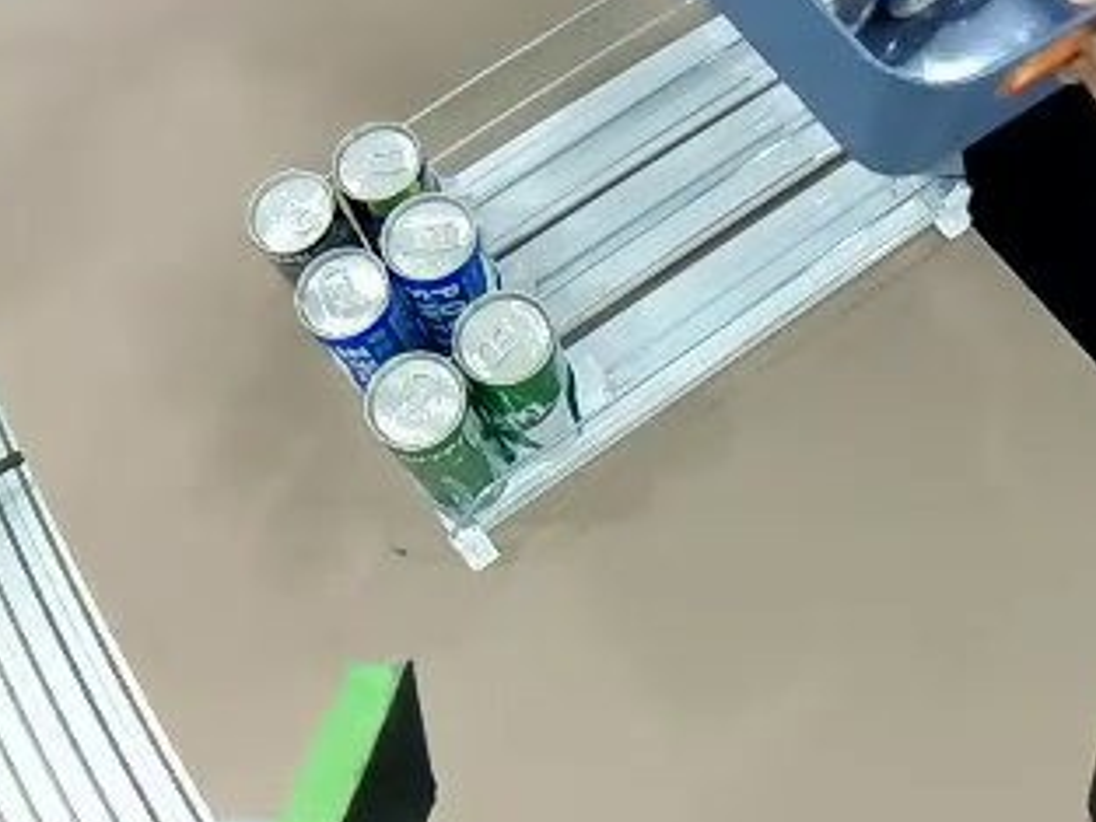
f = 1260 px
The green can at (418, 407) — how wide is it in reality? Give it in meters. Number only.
0.046
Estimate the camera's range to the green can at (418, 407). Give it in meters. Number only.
0.610
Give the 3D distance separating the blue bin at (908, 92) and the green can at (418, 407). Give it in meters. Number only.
0.283
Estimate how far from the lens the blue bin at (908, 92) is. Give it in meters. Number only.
0.513
